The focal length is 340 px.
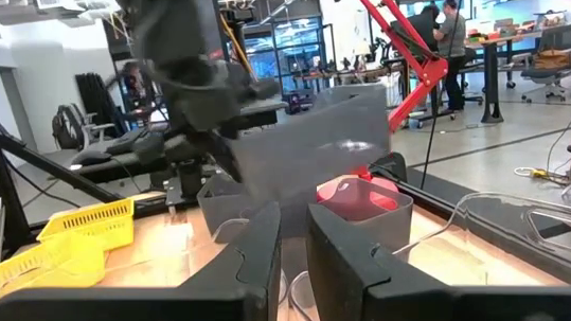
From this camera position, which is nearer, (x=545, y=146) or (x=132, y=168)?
(x=132, y=168)

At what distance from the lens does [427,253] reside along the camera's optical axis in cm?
46.2

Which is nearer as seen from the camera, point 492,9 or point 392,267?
point 392,267

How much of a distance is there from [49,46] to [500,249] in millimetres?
5538

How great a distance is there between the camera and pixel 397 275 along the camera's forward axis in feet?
0.210

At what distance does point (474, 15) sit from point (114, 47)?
497.0 centimetres

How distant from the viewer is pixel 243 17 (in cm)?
148.6

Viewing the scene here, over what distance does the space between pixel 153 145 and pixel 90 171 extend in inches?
29.36

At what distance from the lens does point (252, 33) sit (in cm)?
503.7

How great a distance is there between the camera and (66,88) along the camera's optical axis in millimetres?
4495

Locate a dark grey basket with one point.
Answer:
(329, 137)

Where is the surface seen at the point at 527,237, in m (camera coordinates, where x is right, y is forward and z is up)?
(0.297, 0.440, -0.095)

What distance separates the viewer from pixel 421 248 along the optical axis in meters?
0.476

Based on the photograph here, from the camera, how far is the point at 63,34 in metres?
4.441

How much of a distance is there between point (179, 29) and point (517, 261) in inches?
17.96

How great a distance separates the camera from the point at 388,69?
14.480 feet

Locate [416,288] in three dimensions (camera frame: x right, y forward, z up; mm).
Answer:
(22, 60, -22)

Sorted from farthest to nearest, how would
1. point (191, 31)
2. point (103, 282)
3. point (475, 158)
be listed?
point (475, 158), point (103, 282), point (191, 31)
